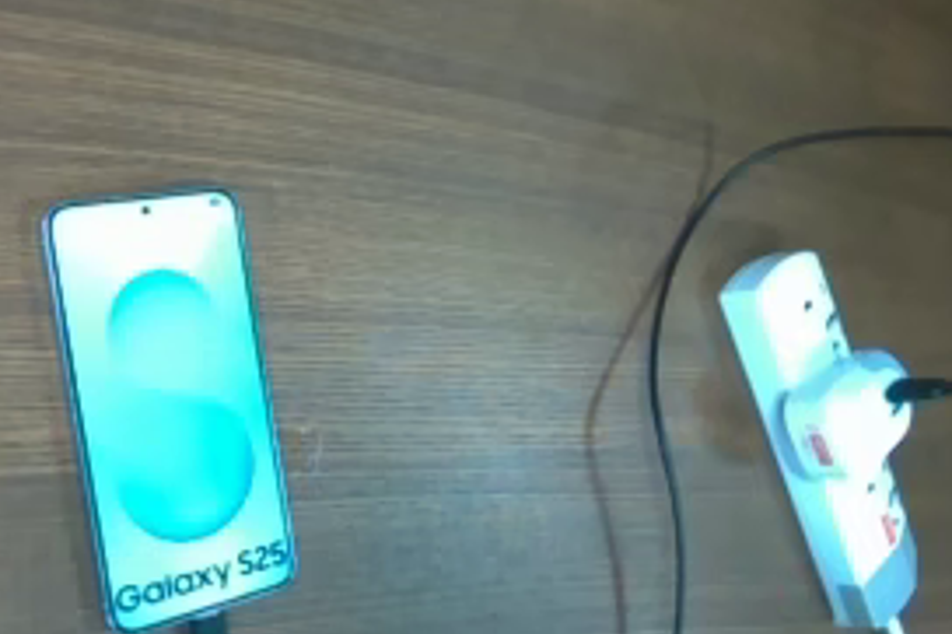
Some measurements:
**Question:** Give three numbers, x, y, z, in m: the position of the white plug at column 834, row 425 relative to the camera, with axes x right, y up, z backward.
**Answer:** (0.185, -0.062, -0.536)

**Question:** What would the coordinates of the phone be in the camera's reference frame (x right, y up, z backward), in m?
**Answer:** (-0.100, 0.008, -0.385)

